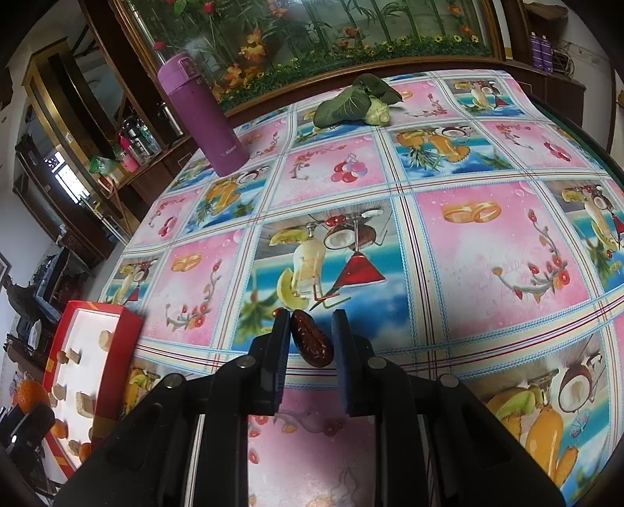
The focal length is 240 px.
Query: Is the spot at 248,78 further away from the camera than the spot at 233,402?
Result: yes
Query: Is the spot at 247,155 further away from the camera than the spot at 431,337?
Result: yes
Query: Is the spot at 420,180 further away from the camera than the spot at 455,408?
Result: yes
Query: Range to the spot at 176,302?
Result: about 8.5 inches
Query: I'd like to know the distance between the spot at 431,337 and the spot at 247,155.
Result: about 15.2 inches
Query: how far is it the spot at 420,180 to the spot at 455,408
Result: about 7.7 inches
